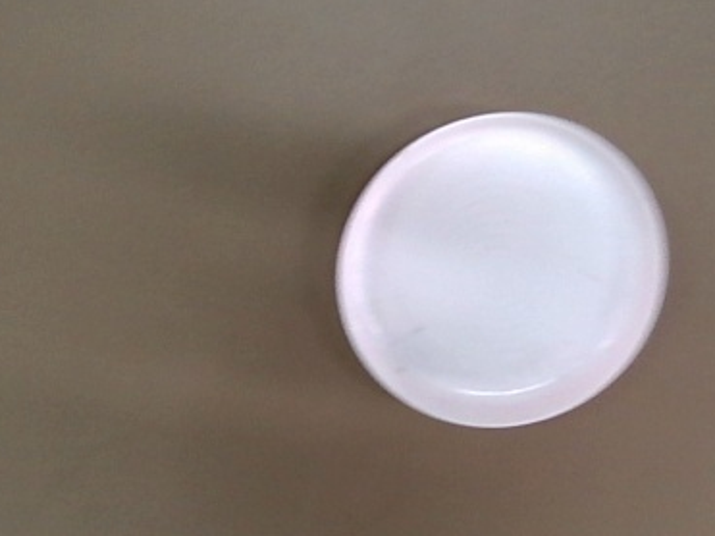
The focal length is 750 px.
Relative to the camera, the pink plate at pixel (502, 268) sits at a depth of 436 millimeters.
The spot at pixel (309, 513) lies at a distance from the pink plate at pixel (502, 268) of about 205 millimeters.
As the crow flies, the spot at pixel (2, 292) to the spot at pixel (700, 430) is 438 millimeters.
